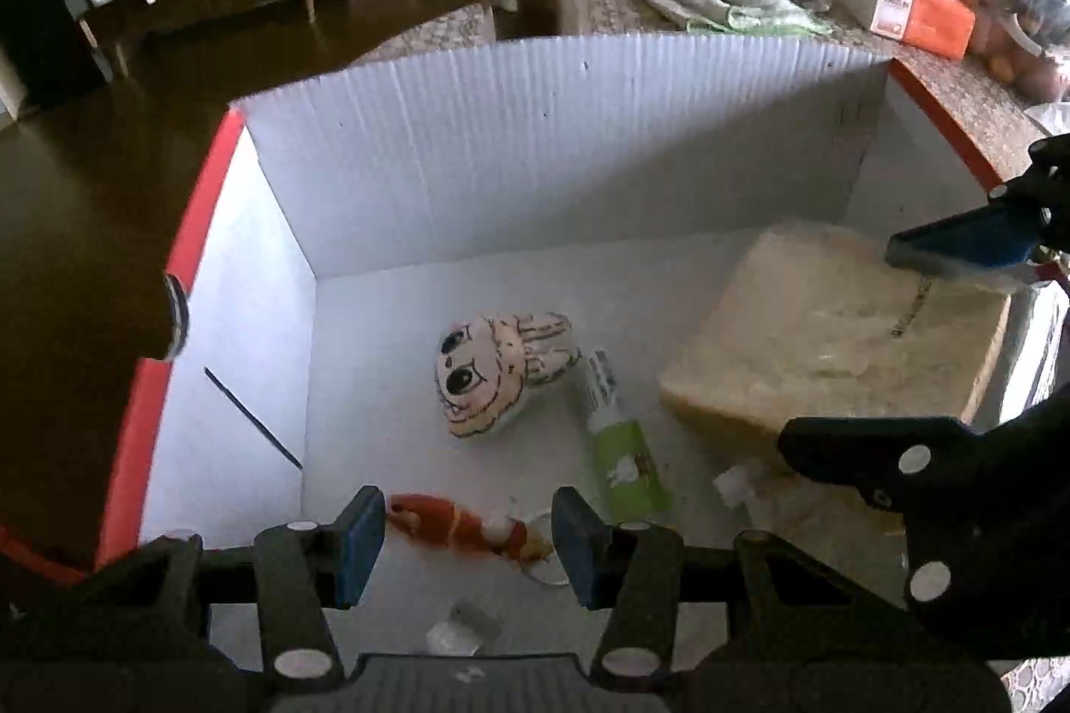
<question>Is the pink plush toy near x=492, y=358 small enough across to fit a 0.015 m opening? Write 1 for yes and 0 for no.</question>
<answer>0</answer>
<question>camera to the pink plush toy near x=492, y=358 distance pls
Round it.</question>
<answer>20 cm</answer>
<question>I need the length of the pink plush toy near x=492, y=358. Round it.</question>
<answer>5 cm</answer>
